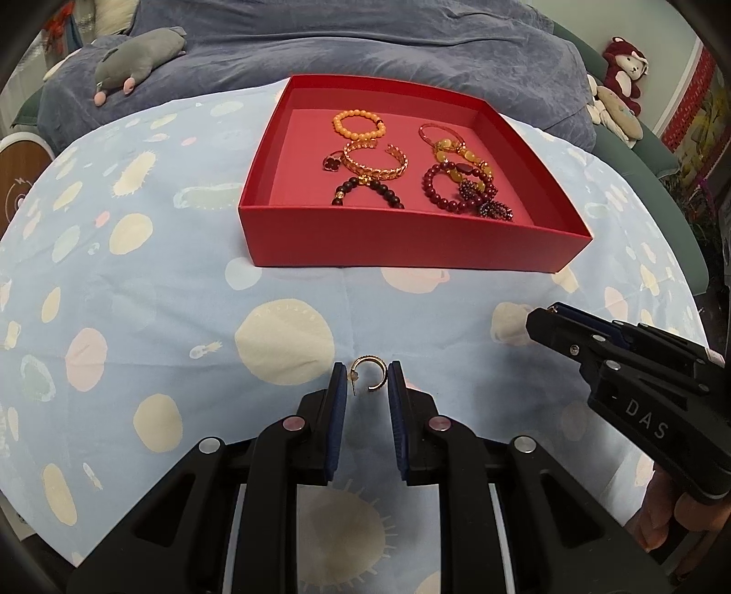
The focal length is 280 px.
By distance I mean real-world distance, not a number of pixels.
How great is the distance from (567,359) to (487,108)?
11.70 inches

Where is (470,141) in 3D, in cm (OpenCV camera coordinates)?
(12.6, -18.8, 28.6)

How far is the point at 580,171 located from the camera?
0.337 metres

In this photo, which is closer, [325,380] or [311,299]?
[325,380]

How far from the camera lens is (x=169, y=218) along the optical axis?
0.570 ft

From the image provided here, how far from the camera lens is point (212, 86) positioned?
0.537m

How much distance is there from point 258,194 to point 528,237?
17.1 cm

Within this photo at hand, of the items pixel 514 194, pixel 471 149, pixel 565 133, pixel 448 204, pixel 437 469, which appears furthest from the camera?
pixel 565 133

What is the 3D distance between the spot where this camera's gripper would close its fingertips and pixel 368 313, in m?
0.039

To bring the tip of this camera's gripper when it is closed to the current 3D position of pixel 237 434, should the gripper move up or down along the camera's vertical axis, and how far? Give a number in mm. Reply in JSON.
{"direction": "down", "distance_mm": 34}

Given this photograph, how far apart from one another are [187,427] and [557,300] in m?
0.264

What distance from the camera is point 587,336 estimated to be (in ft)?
0.331

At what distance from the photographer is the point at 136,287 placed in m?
0.144

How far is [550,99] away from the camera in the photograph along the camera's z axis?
0.721m

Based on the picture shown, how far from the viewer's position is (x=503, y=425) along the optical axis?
5.39 inches

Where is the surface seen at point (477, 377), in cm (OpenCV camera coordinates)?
(6.5, 4.7, 15.0)

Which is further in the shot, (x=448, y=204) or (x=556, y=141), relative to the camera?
(x=556, y=141)

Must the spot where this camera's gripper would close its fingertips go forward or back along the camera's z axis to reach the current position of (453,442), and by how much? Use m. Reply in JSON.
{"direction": "back", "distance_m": 0.062}

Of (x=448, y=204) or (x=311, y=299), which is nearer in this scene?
(x=311, y=299)

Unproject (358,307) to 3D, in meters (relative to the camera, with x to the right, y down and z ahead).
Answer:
(-0.004, 0.006, 0.161)

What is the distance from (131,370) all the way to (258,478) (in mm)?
132

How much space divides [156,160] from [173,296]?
187 millimetres

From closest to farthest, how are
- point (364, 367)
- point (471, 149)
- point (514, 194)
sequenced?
point (364, 367) < point (514, 194) < point (471, 149)

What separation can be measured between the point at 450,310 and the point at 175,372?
16.6cm

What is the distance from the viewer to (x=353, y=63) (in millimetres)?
589

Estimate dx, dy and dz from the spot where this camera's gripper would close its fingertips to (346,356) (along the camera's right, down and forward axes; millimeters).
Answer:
(-10, -4, 16)

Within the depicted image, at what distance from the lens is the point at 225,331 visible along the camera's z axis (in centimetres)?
14.2
